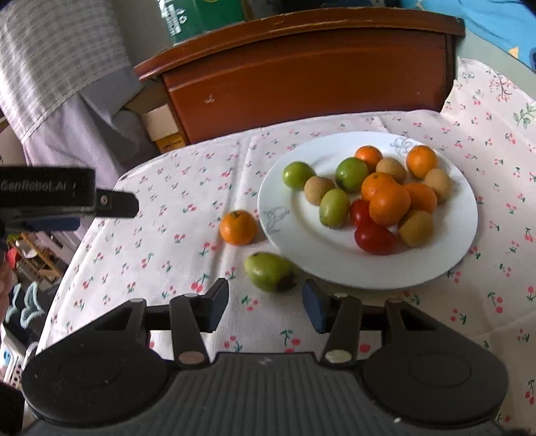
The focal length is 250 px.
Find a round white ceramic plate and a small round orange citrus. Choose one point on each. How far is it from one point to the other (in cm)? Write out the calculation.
Round white ceramic plate: at (295, 214), depth ≈ 21.2 cm
Small round orange citrus: at (238, 227), depth ≈ 20.3 cm
Offset in the image plane ≈ 4.9 cm
Depth offset = 21.2 - 20.3 = 0.9 cm
Straight-line distance = √(offset in the image plane² + depth offset²) = √(4.9² + 0.9²) = 5.0 cm
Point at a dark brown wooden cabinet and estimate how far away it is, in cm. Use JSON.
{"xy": [301, 70], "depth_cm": 29.0}
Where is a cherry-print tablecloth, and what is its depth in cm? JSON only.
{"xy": [174, 214], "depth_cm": 27.3}
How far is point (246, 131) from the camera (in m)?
0.362
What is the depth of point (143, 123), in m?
0.491
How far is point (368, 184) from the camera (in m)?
0.189
